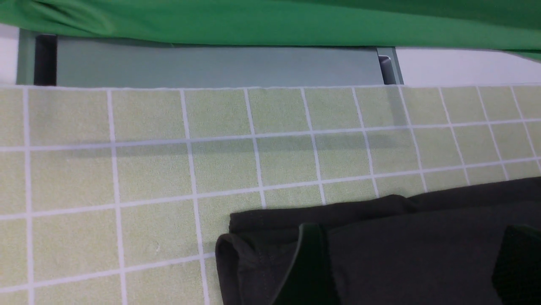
Q1. Give me the direct distance from the point at (11, 101) to the point at (184, 280).
A) 15.2 cm
B) 24.2 cm
C) 38.6 cm
A1. A)

Q2. Give me the direct distance from the point at (426, 233) to the point at (114, 131).
A) 12.8 cm
B) 23.9 cm
A2. B)

Q3. Give me the direct distance from the point at (154, 42) to the point at (310, 210).
A) 16.4 cm
B) 9.7 cm
A3. A)

Q4. what depth is the point at (114, 131) at
A) 12.1 cm
B) 24.8 cm
A4. B)

